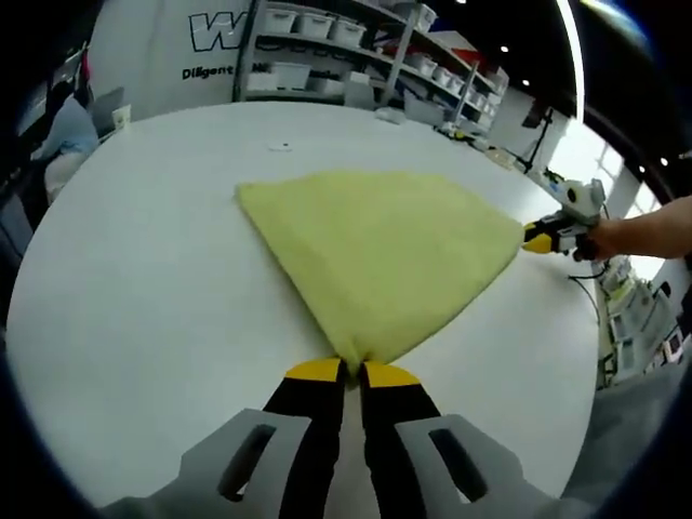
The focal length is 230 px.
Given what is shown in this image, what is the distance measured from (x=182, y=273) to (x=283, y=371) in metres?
0.103

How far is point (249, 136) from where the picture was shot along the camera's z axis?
352 mm

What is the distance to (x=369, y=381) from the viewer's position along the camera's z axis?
0.287ft

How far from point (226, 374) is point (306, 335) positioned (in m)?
0.054

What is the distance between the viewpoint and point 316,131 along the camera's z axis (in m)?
0.449

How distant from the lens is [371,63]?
82.12 inches

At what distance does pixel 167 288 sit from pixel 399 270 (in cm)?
17.7

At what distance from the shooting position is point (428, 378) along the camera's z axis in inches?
4.94

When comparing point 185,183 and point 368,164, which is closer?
point 185,183

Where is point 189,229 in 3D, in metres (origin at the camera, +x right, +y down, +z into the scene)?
(-0.140, -0.026, 0.164)

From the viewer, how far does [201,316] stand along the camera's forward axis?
0.388 feet

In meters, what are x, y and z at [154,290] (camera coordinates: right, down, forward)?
(-0.138, 0.022, 0.116)

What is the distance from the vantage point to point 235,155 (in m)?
0.283

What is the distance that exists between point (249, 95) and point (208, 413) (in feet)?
6.708

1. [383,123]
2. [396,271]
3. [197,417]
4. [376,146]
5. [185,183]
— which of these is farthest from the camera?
[383,123]

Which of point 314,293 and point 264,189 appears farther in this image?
point 264,189

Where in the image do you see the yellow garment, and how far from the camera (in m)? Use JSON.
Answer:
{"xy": [378, 254], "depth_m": 0.188}

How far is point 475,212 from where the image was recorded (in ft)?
1.025
